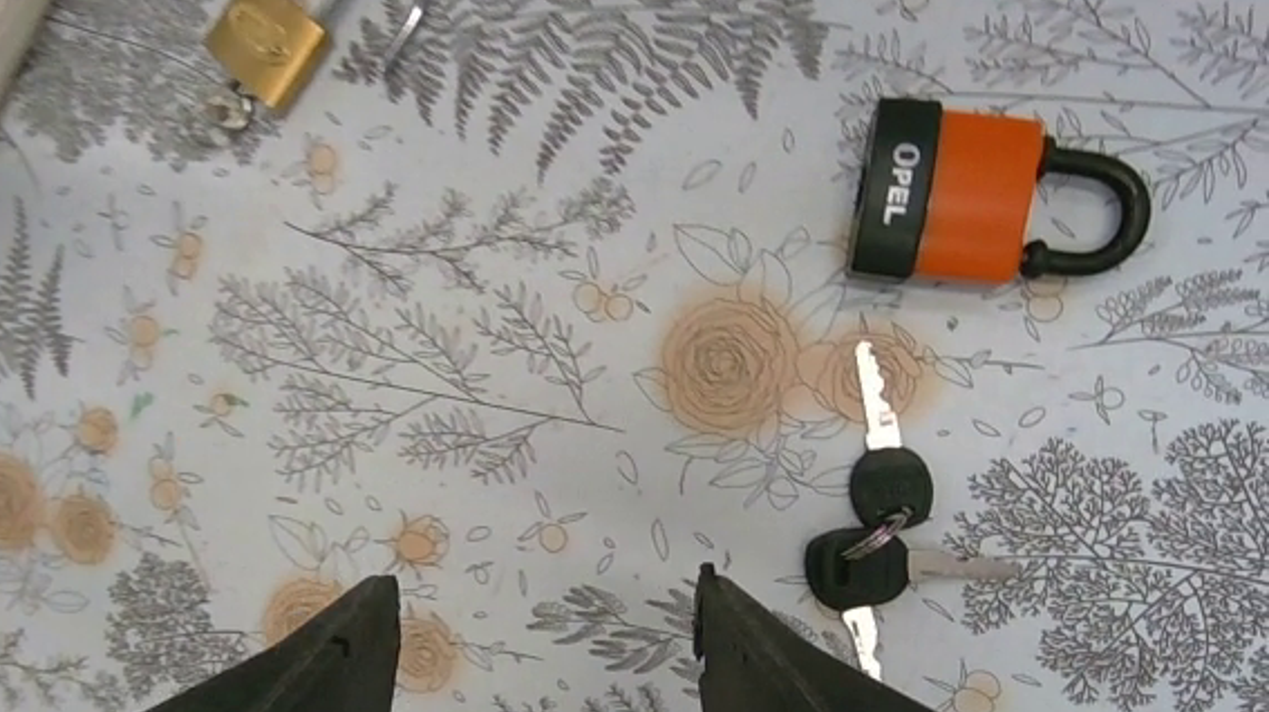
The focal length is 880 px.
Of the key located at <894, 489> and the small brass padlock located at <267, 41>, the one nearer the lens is the key.
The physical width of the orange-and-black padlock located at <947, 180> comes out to 4.0cm.
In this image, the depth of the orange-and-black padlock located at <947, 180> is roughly 22.2cm.
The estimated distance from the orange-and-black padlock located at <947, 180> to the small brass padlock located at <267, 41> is 21.7cm.
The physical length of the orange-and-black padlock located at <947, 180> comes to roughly 7.4cm.
